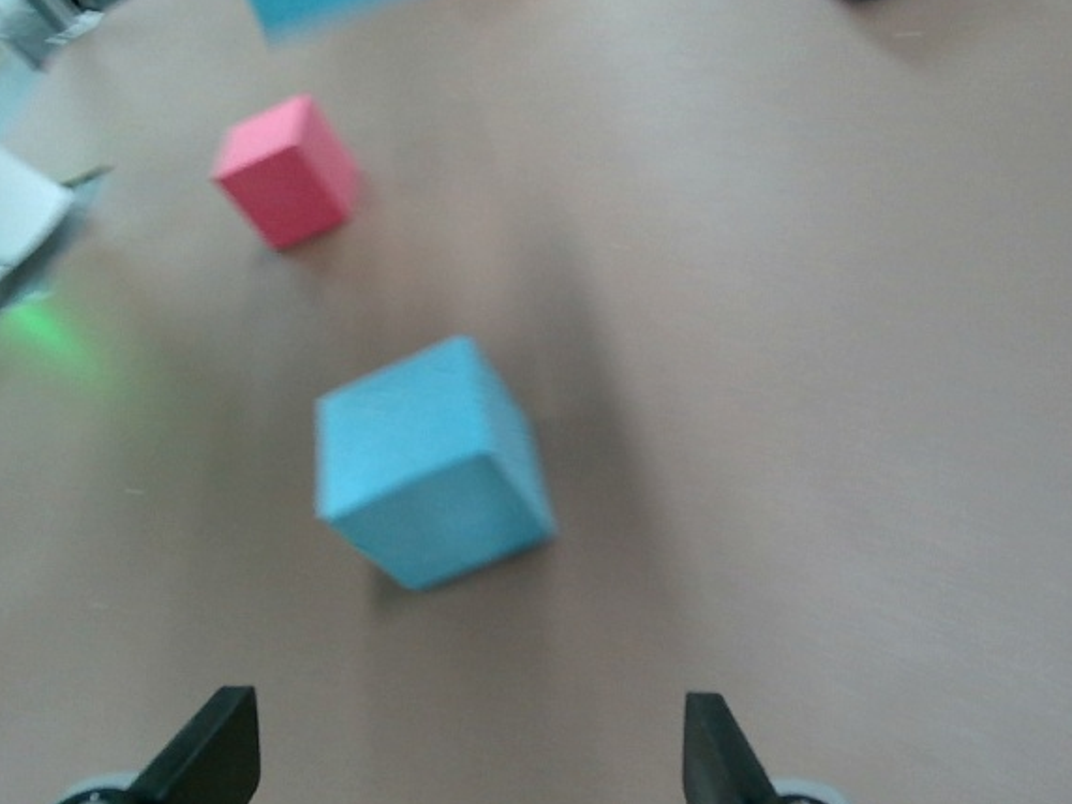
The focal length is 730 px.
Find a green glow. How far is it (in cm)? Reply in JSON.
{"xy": [62, 340], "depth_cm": 53.8}
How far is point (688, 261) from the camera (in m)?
0.336
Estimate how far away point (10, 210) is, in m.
0.612
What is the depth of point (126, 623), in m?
0.342
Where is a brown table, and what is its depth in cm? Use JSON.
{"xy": [819, 420], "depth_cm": 26.4}
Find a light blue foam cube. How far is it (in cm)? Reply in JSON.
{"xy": [426, 461], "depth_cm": 24.0}
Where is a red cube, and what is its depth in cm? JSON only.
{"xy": [287, 173], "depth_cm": 44.7}
